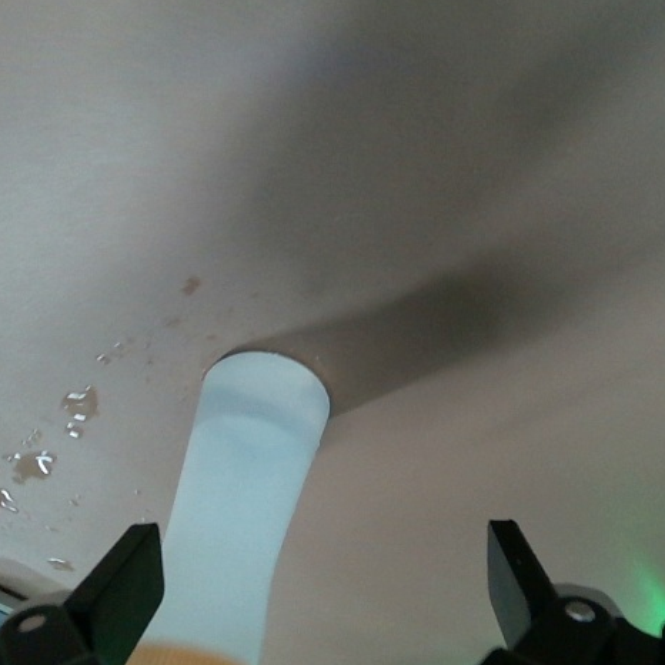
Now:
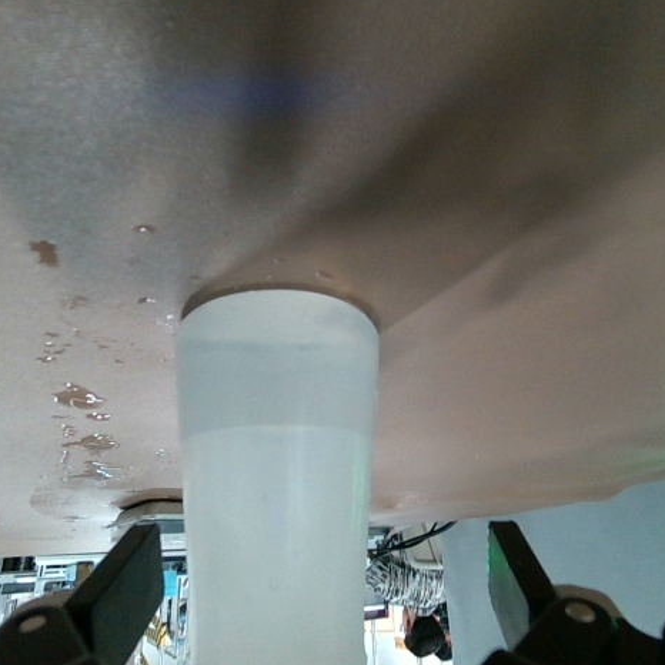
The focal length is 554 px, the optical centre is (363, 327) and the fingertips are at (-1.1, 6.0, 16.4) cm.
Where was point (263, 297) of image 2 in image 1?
[281, 360]
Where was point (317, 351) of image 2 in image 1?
[290, 422]
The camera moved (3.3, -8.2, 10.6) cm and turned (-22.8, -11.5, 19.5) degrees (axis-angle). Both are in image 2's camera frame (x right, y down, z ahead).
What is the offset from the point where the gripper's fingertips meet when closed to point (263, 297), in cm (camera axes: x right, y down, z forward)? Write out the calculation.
Same point in image 1: (281, 360)
Lens distortion: small
With the camera's turn undone = (281, 360) rotated by (22.8, 11.5, -19.5) degrees = (368, 144)
Parallax in y = 144 - 297 = -153 px
Pixels from centre = 144 - 327 = -183 px
Depth = (focal length · move down - pixels from centre · move ahead) / parallax = (554 · (-8.2) - (-183) · 10.6) / (-153) = (-4542.8 - (-1939.8)) / (-153) = -2603 / (-153) = 17.0 cm
Right of the camera = (x - centre x) · depth / focal length = (263 - 363) · 17.0 / 554 = -3.1 cm
Down from the camera = (y - centre y) · depth / focal length = (297 - 327) · 17.0 / 554 = -0.9 cm
Offset = (right, down, depth) - fingertips = (-3.1, -0.9, 17.0) - (-1.1, 6.0, 16.4) = (-2.0, -6.9, 0.6) cm
Between the fingers? no
